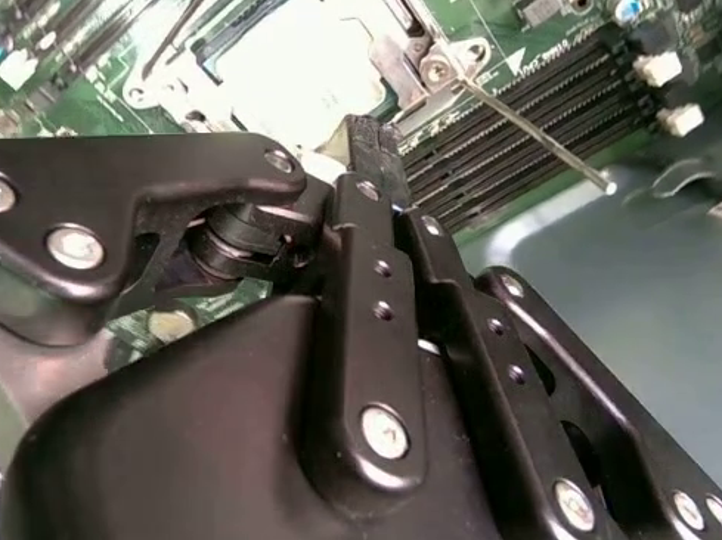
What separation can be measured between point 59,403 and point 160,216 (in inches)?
1.49

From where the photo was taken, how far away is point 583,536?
0.07 m

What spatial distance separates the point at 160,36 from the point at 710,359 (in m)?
0.18

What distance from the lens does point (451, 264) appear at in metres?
0.12

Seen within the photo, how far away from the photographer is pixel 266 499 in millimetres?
62

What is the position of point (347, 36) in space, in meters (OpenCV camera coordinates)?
(-0.004, -0.069, 0.172)

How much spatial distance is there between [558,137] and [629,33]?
4.0 centimetres

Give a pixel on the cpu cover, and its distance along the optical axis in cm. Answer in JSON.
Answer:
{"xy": [417, 49], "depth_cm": 17.9}

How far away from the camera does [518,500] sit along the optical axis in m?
0.07

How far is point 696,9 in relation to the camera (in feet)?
0.58

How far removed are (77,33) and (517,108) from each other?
5.53 inches

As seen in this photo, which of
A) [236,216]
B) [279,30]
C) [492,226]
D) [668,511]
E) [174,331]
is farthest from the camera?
[174,331]

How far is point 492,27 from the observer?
179mm

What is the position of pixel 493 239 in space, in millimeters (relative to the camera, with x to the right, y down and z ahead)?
(49, -11, 224)

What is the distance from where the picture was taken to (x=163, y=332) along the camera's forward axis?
0.813ft

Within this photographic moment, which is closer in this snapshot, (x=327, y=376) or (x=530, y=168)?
(x=327, y=376)

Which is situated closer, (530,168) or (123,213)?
(123,213)

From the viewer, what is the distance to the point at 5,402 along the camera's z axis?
0.210ft

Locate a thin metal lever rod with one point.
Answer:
(535, 130)
